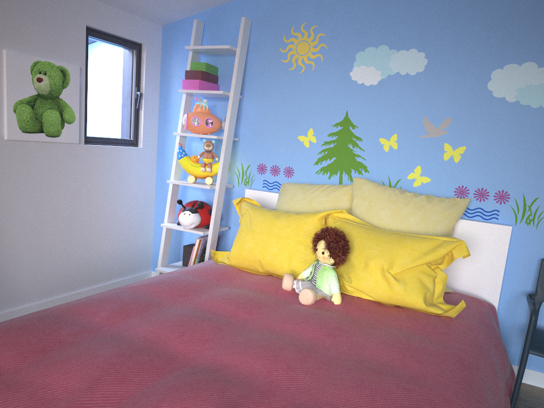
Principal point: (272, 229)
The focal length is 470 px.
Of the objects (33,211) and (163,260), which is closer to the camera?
(33,211)

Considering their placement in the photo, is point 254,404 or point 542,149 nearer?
point 254,404

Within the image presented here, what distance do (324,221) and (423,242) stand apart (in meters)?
0.46

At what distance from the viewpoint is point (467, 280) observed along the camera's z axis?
8.04 ft

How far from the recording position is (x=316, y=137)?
112 inches

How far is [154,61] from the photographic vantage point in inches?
129

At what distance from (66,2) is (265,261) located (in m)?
1.82

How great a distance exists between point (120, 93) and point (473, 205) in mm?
2296

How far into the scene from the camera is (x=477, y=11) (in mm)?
2358

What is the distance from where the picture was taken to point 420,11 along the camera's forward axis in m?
2.48

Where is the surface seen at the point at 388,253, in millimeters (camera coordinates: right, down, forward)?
(494, 101, 2003)

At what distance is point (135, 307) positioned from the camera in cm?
174

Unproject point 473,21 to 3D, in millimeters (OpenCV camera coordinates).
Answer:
(1015, -1051, 2373)

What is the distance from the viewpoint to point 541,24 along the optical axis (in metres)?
2.24

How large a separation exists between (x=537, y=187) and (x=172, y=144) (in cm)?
230

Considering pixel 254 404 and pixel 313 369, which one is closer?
pixel 254 404

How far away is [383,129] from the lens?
2.65 m

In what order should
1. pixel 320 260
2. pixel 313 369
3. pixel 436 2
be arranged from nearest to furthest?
pixel 313 369, pixel 320 260, pixel 436 2

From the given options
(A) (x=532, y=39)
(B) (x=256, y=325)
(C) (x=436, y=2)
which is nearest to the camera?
(B) (x=256, y=325)

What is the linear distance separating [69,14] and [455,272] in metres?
2.54

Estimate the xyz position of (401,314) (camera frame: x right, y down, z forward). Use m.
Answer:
(0.53, 0.35, 1.91)

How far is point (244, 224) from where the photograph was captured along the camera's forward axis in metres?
2.42

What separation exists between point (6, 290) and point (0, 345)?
136cm
